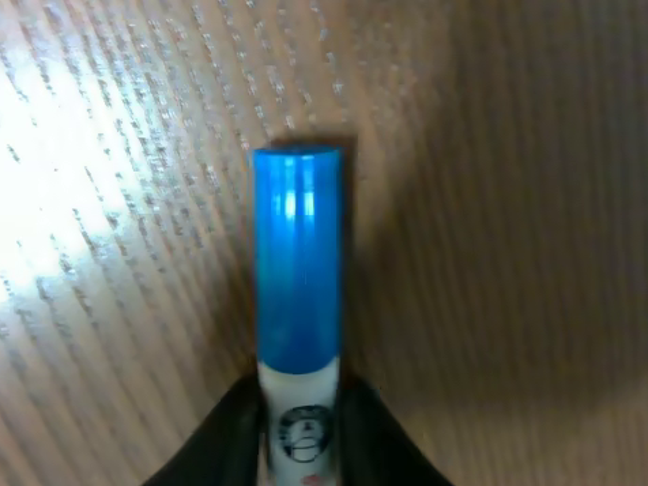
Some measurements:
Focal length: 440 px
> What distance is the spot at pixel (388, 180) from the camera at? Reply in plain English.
It's 0.084 metres away.
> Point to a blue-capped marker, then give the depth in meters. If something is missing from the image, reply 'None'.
(296, 256), 0.073 metres
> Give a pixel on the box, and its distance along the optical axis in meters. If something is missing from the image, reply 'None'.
None
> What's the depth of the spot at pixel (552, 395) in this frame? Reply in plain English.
0.107 metres.
